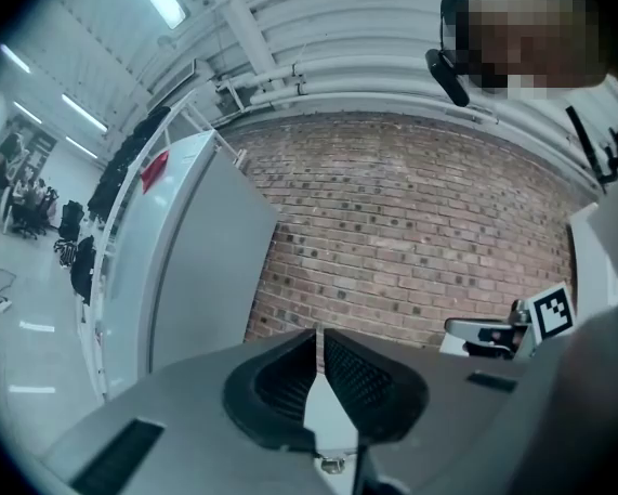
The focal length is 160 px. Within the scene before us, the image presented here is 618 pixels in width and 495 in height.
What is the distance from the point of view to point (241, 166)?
1.247 meters

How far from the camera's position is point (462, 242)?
0.640 metres

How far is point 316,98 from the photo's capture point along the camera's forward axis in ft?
3.264

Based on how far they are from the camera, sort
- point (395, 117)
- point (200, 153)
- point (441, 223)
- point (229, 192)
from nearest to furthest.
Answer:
1. point (200, 153)
2. point (229, 192)
3. point (441, 223)
4. point (395, 117)

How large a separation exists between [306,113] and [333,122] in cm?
34.6

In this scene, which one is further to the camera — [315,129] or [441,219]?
[315,129]

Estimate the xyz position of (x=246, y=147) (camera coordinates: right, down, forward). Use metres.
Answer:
(-0.584, -0.912, 1.315)

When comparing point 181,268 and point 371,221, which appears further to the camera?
point 371,221

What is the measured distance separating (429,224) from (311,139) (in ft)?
3.316

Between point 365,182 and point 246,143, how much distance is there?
47.03 inches

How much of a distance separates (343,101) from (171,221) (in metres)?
1.521

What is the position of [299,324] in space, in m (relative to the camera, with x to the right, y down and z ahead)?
(-0.052, 0.392, 0.785)

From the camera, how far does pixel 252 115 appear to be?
1498 millimetres

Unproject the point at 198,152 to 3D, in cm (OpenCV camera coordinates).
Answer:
(-32.5, -27.7, 38.8)

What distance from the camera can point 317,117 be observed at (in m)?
1.169

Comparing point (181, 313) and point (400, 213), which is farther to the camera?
point (400, 213)

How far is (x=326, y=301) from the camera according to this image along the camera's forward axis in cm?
77.7

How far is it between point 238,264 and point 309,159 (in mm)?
834

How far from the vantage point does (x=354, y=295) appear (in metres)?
0.747

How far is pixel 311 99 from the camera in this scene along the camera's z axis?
1.017 metres

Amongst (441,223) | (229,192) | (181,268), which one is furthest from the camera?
(441,223)

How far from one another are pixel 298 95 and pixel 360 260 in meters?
1.347

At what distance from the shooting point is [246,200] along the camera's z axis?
0.642 metres
